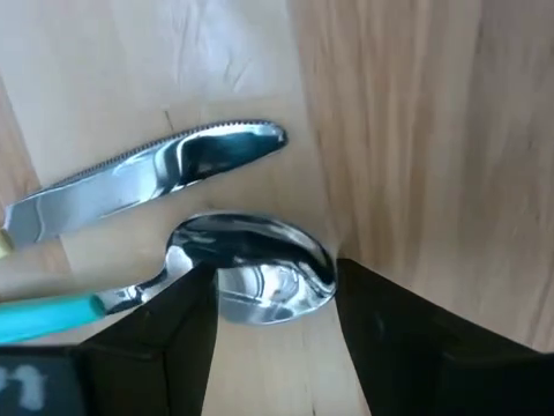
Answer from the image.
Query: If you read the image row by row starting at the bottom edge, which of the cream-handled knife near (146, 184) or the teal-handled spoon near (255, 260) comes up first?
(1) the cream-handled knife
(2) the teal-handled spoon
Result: (2) the teal-handled spoon
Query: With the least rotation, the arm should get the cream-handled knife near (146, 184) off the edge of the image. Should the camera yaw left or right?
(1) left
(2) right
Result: (2) right
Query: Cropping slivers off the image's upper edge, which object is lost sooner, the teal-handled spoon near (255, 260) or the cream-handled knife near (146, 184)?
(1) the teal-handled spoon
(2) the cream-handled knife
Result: (2) the cream-handled knife
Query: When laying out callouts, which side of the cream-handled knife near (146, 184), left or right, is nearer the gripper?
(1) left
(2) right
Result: (2) right
